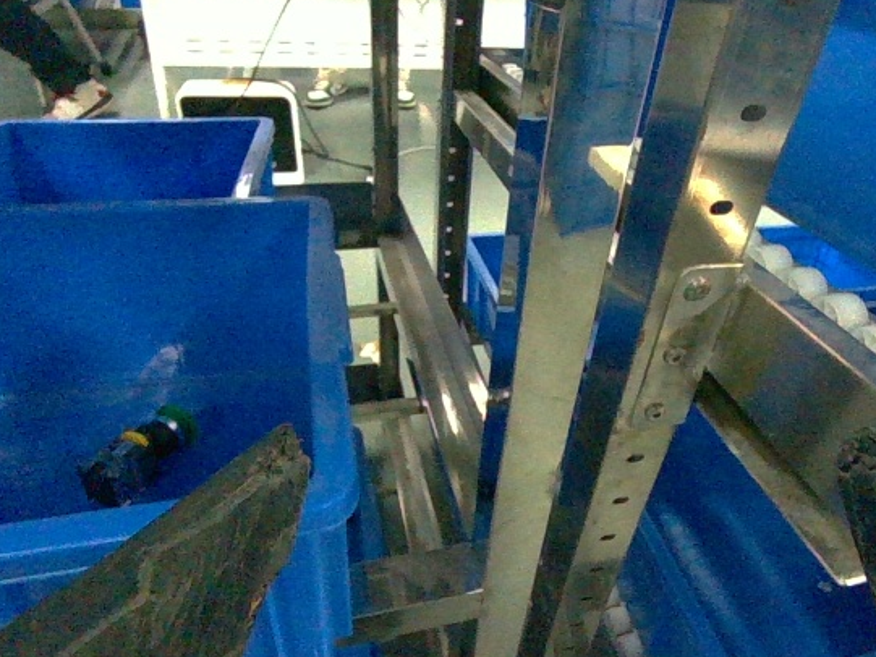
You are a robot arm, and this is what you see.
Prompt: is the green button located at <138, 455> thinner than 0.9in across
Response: no

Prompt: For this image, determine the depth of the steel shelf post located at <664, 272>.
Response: Measured from the camera, the steel shelf post located at <664, 272> is 34.5cm away.

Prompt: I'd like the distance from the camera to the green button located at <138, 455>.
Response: The camera sees the green button located at <138, 455> at a depth of 47.3cm.

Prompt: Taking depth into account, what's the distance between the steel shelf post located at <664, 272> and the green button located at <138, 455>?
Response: The real-world distance between the steel shelf post located at <664, 272> and the green button located at <138, 455> is approximately 40.0cm.

